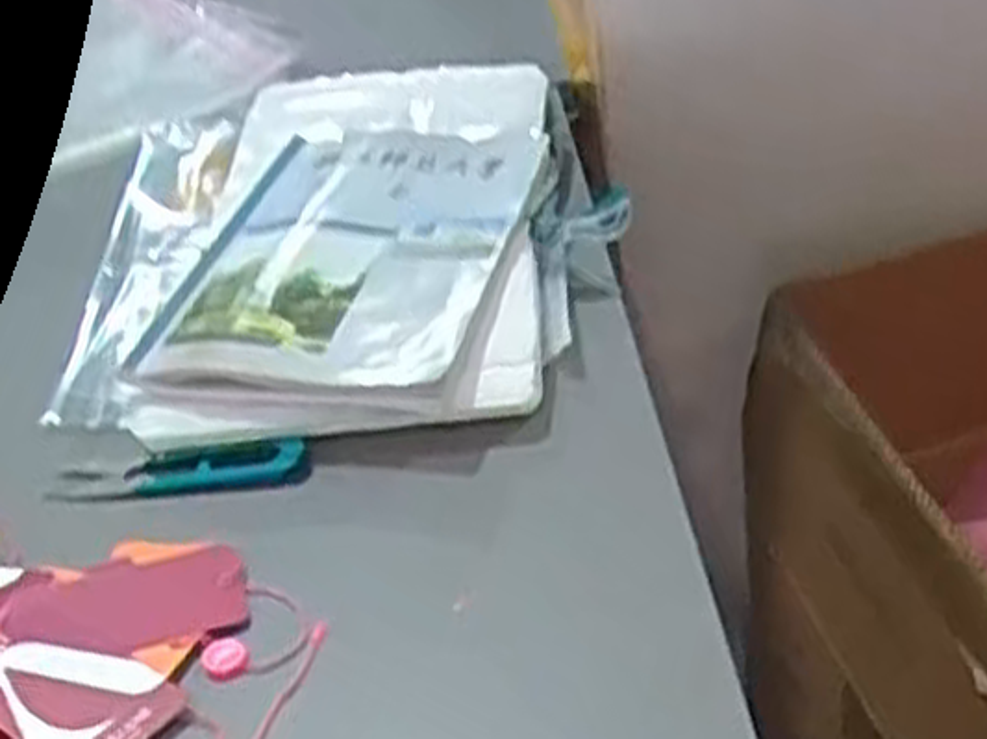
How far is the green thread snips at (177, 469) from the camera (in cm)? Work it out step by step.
Opposite edges: (47, 491), (308, 461)
Actual size ≈ 10.6 cm
Size in the image = √((308 − 47)² + (491 − 461)²) = 263 px
Focal length ≈ 1400 px
Depth = focal length × actual size ÷ size in the image = 1400 × 10.6 ÷ 263 = 56.4 cm
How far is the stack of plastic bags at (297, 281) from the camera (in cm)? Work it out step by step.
Opposite edges: (96, 274), (629, 221)
Actual size ≈ 26.4 cm
Size in the image = √((629 − 96)² + (274 − 221)²) = 536 px
Depth = focal length × actual size ÷ size in the image = 1400 × 26.4 ÷ 536 = 69.0 cm
